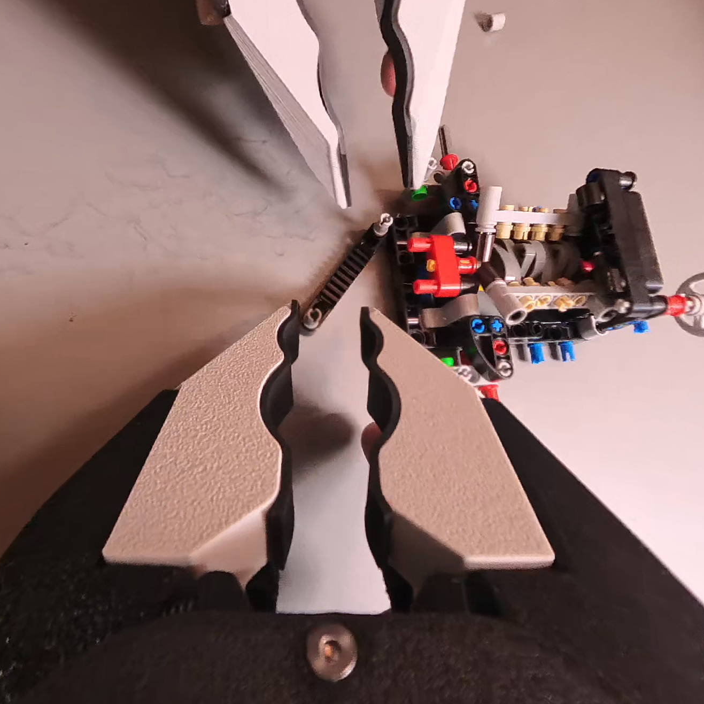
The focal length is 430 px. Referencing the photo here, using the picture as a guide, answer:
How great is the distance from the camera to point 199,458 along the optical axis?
78 millimetres

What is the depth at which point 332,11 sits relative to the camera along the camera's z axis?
202mm

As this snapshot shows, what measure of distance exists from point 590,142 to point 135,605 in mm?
270

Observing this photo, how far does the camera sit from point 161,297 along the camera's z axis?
153mm

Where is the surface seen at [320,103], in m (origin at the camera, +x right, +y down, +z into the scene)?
(-0.010, -0.076, 0.130)

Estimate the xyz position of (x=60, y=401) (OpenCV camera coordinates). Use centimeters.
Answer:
(-9.6, 1.6, 13.7)

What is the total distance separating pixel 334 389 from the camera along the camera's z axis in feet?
0.537

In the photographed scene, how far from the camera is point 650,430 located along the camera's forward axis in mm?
199

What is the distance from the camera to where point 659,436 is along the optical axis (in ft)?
0.655

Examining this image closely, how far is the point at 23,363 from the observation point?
0.447 ft

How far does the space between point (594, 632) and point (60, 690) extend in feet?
0.208

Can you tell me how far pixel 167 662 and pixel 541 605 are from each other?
0.156 feet

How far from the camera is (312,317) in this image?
163mm

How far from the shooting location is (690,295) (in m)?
0.160

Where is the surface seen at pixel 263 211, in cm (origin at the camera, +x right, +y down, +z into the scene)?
(-3.7, -5.7, 17.1)
